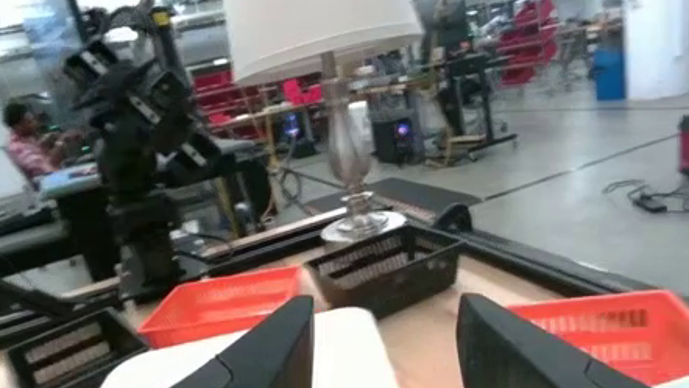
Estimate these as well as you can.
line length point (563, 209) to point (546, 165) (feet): 2.9
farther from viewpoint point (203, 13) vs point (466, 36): point (466, 36)
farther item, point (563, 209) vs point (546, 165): point (546, 165)
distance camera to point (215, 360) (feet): 0.2
